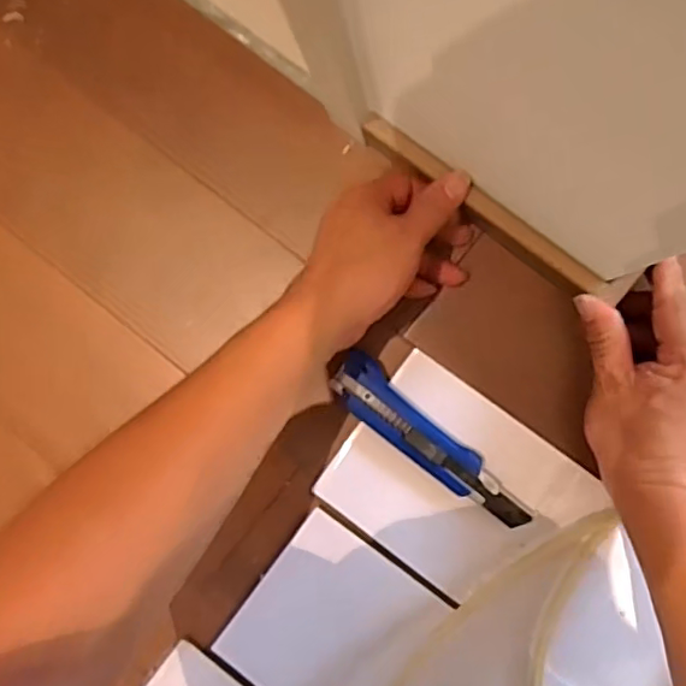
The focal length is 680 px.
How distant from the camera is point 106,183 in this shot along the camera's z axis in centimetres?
54.9

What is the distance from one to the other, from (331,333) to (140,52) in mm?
306

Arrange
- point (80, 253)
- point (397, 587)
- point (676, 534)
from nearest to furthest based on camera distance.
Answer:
point (676, 534), point (397, 587), point (80, 253)

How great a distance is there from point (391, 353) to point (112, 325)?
226 millimetres

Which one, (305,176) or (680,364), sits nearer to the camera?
(680,364)

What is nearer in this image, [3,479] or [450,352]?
[450,352]

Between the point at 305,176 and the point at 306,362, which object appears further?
the point at 305,176

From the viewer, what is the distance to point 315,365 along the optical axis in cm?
40.7

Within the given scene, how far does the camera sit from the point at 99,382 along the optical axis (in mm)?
544

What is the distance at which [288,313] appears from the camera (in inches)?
15.22

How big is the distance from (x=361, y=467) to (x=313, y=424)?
0.157 feet

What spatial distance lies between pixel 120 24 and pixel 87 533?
422 millimetres

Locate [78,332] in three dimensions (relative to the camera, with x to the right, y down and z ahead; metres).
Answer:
(-0.212, -0.008, 0.544)

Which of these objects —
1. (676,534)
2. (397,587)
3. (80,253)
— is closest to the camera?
(676,534)

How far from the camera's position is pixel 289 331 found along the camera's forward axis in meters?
0.381

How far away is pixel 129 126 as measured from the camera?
547 millimetres

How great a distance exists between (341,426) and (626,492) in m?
0.199

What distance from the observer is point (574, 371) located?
50.5 centimetres

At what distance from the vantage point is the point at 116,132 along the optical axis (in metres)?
0.547

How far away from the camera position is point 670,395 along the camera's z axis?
15.96 inches

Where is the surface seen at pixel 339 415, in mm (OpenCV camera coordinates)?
(-2, 54, 505)

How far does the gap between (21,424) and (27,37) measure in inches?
12.41

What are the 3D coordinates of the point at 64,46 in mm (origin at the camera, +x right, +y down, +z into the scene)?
(-226, -240, 550)
